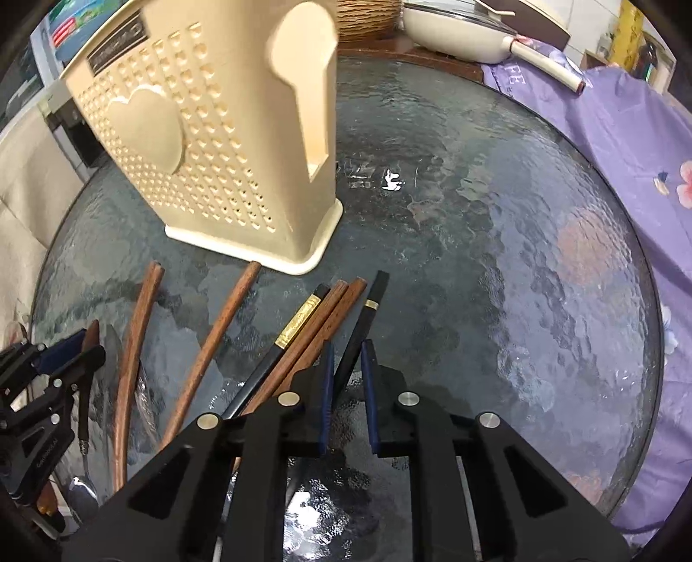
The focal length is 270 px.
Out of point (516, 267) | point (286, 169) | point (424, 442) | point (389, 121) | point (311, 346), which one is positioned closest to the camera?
point (424, 442)

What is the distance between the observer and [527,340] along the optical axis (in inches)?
5.05

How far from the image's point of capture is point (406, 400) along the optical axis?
0.08 m

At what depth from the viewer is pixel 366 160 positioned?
0.669ft

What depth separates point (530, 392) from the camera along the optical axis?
0.11m

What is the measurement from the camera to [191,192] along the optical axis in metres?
0.11

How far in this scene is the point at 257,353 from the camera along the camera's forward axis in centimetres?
13.1

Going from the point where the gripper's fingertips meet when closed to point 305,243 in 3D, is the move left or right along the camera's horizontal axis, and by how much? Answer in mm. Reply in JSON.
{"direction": "left", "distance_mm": 23}

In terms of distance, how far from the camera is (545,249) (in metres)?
0.16

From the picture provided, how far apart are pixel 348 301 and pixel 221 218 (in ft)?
0.27

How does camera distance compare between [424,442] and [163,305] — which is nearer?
[424,442]

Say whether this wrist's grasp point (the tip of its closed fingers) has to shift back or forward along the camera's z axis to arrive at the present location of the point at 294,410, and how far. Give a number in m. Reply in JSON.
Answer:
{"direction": "back", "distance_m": 0.055}

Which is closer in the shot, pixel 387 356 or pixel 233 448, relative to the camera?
pixel 233 448

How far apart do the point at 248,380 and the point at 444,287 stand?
11.8 cm

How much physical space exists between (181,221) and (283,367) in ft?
0.38

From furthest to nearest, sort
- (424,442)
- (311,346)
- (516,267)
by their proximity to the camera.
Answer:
(516,267), (311,346), (424,442)

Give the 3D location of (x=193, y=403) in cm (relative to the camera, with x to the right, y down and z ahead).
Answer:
(-8.4, 6.8, 11.7)

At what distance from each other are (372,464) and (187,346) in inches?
4.70

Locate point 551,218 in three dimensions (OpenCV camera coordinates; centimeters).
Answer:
(17.5, -5.2, 17.3)

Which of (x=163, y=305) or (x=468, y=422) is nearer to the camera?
(x=468, y=422)

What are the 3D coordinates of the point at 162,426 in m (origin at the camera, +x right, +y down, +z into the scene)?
(-0.106, 0.084, 0.109)

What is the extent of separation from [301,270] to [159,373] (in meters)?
0.11

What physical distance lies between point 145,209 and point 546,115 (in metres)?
0.69

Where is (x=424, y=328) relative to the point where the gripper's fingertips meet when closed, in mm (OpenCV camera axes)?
(40, -10, 6)

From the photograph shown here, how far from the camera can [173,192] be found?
118 mm

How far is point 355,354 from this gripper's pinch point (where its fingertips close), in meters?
0.004

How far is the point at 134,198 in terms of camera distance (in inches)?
8.12
